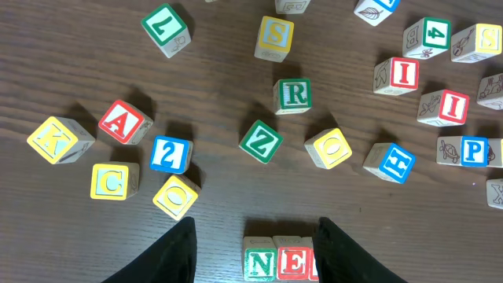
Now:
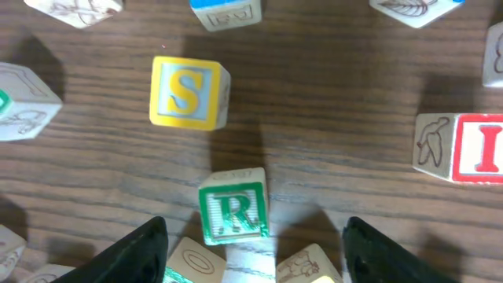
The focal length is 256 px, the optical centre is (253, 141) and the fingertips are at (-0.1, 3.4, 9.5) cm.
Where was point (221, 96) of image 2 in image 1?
[291, 39]
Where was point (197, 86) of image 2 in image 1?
[281, 31]
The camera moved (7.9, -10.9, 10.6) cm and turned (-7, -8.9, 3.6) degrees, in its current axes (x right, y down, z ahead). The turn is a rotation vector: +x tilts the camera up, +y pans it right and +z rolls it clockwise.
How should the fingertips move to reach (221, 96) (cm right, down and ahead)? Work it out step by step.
Match in image 1: (291, 39)
Lens distortion: small
Without the rotation = (291, 39) rotated by (7, 8.9, -3.6) degrees = (328, -8)
Disparity in x = 328 - 221 = 107 px
Pixels from centre = 328 - 253 = 75 px
Depth = (focal length * move right - pixels from centre * move ahead) / disparity = (256 * 7.9 - 75 * 10.6) / 107 = (2022.4 - 795) / 107 = 1227.4 / 107 = 11.5 cm
Right of the camera = (x - centre x) * depth / focal length = (221 - 253) * 11.5 / 256 = -1.4 cm
Down from the camera = (y - centre y) * depth / focal length = (96 - 141) * 11.5 / 256 = -2.0 cm
Offset = (right, down, depth) - fingertips = (-1.4, -2.0, 11.5) - (-0.1, 3.4, 9.5) = (-1.3, -5.4, 2.0) cm
If I closed now, would that point be between the fingertips? no
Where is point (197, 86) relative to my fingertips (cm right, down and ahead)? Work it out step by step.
Match in image 1: (281, 31)
Lens distortion: small
Without the rotation = (281, 31) rotated by (7, 8.9, -3.6) degrees = (317, -15)
Disparity in x = 317 - 197 = 120 px
Pixels from centre = 317 - 253 = 64 px
Depth = (focal length * move right - pixels from centre * move ahead) / disparity = (256 * 7.9 - 64 * 10.6) / 120 = (2022.4 - 678.4) / 120 = 1344 / 120 = 11.2 cm
Right of the camera = (x - centre x) * depth / focal length = (197 - 253) * 11.2 / 256 = -2.4 cm
Down from the camera = (y - centre y) * depth / focal length = (86 - 141) * 11.2 / 256 = -2.4 cm
Offset = (right, down, depth) - fingertips = (-2.4, -2.4, 11.2) - (-0.1, 3.4, 9.5) = (-2.3, -5.8, 1.7) cm
If I closed now, would that point be between the fingertips? no
